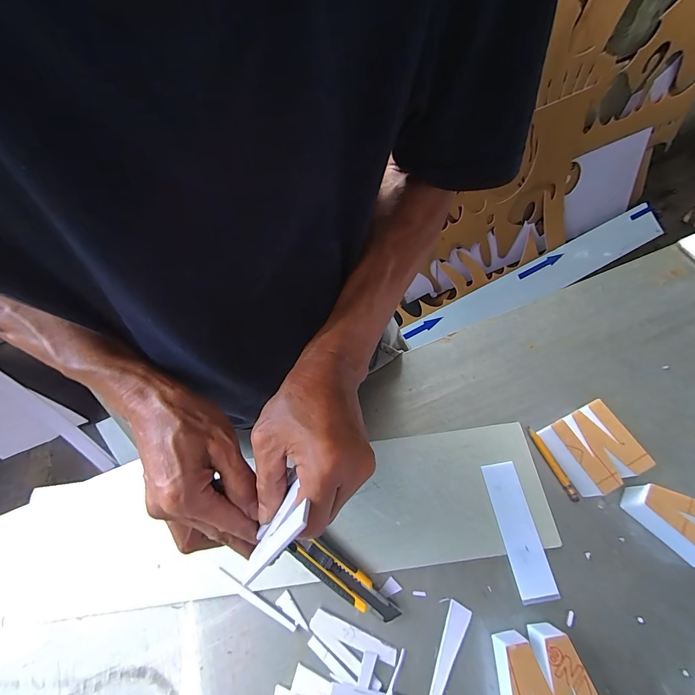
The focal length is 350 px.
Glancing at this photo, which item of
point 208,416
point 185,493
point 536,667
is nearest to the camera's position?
point 185,493

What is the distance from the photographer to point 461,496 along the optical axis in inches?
16.15

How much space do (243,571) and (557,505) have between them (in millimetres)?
358

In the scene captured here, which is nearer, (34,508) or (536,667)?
(536,667)

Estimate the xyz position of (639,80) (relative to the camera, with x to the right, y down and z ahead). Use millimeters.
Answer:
(916, -838, 1112)

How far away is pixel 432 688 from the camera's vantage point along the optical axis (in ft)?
1.12

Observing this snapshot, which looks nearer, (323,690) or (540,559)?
(323,690)

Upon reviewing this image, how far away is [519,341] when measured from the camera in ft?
1.62

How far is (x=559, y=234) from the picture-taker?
1.40 meters

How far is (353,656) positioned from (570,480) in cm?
30.0

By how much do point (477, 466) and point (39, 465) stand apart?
1460 millimetres

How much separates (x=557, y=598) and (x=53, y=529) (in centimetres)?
57.1

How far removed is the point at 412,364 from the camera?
49.4 cm

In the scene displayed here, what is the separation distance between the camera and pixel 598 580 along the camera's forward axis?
37.2 centimetres

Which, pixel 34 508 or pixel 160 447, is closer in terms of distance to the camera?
pixel 160 447

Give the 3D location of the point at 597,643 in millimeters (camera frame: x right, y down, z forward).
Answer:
(245, 291, 348)

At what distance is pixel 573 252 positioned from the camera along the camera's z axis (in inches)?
55.99

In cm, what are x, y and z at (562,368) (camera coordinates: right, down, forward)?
(28.7, 2.8, 47.4)

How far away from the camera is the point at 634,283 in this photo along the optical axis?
0.53 meters

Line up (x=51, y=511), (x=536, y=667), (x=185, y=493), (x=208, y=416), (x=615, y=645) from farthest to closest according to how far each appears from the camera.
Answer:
(x=51, y=511) → (x=615, y=645) → (x=536, y=667) → (x=208, y=416) → (x=185, y=493)

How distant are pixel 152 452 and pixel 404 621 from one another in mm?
308

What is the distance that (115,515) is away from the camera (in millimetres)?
428

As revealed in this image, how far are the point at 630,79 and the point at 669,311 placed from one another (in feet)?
3.52
